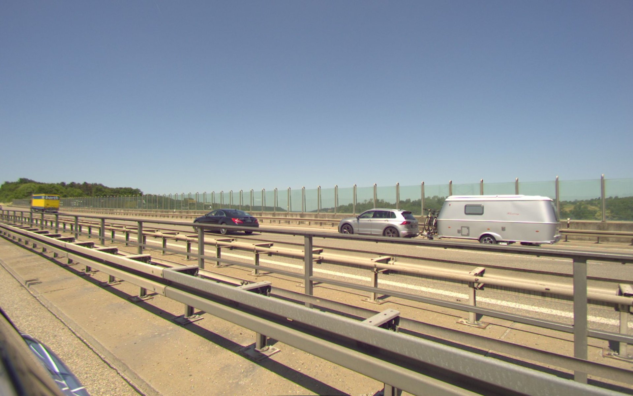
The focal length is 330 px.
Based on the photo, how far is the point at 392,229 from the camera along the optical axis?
16.4 meters

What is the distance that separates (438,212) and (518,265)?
5.91 metres

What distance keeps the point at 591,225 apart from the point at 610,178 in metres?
8.93

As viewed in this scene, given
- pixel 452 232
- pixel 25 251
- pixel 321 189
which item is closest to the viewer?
pixel 25 251

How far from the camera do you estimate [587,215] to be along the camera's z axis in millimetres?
11408

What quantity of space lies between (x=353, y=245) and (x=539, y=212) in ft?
23.5

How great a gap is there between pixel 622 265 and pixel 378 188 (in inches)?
681

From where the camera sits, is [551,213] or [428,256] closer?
[428,256]

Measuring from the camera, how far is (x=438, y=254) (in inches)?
459

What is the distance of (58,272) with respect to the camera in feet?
21.9

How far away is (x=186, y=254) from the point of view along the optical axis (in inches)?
368

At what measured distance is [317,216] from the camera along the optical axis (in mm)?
30499

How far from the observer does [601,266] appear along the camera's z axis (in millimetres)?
9566

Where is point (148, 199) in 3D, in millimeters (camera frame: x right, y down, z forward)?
(-27439, 405, 55474)

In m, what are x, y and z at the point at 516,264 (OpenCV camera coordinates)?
(6.07, 1.94, 9.75)

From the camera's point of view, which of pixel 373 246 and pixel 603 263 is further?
pixel 373 246

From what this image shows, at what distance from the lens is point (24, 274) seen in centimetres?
648

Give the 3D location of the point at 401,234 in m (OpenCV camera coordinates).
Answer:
(4.33, 1.74, 15.92)

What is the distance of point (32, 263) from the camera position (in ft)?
25.2

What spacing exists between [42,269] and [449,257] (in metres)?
11.1

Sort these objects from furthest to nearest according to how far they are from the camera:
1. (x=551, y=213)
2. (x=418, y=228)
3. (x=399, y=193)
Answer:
(x=399, y=193), (x=418, y=228), (x=551, y=213)

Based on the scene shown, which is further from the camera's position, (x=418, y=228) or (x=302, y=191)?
(x=302, y=191)

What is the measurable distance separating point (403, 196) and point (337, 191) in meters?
6.18
